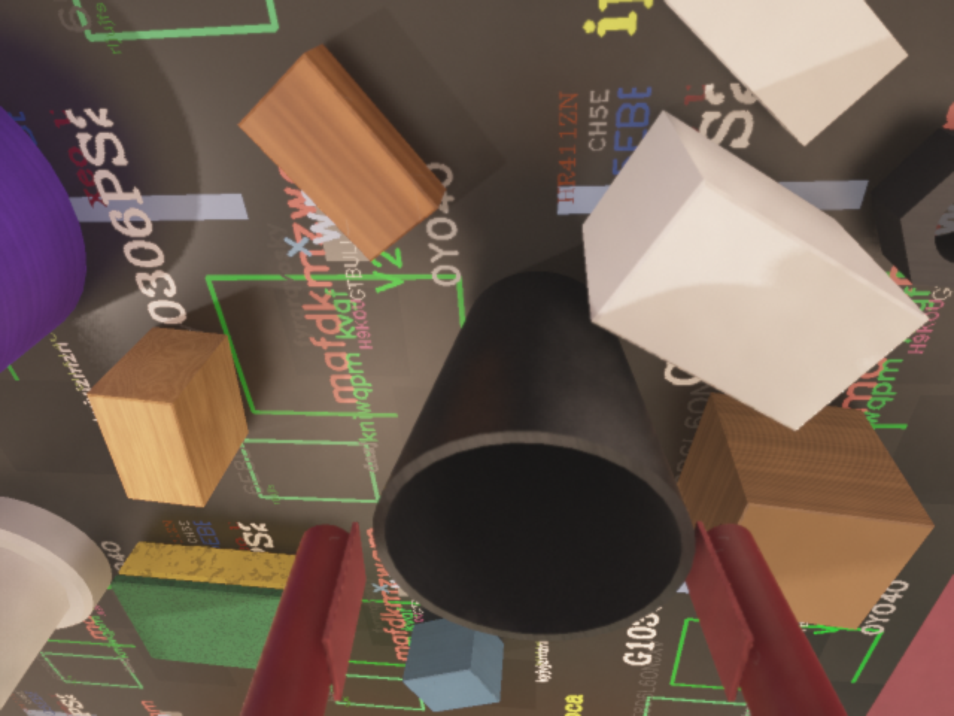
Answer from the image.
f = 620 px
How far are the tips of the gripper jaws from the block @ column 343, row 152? 11.9 centimetres
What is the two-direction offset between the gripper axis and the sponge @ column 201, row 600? left: 14.7 centimetres / down: 13.2 centimetres
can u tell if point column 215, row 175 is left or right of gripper left
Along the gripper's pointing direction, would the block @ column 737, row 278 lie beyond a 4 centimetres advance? no
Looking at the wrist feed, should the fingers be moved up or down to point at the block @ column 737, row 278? up
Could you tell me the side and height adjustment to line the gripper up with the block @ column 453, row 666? left: 2.4 centimetres / down: 16.7 centimetres
